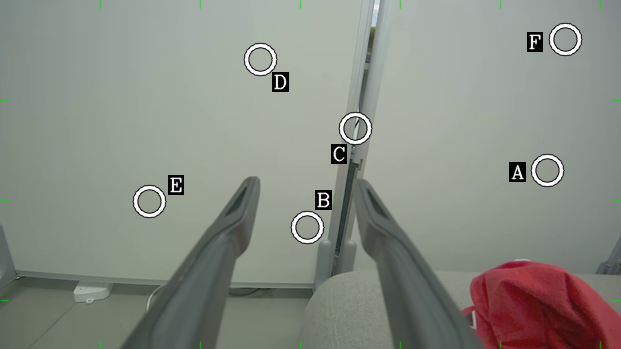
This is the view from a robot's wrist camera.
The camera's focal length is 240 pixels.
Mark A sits 0.711 m from the camera.
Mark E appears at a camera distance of 0.631 m.
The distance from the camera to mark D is 0.558 m.
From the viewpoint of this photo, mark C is 0.643 m away.
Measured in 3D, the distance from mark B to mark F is 0.885 m.
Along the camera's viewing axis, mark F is 0.590 m out.
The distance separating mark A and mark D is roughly 0.920 m.
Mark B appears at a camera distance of 0.703 m.
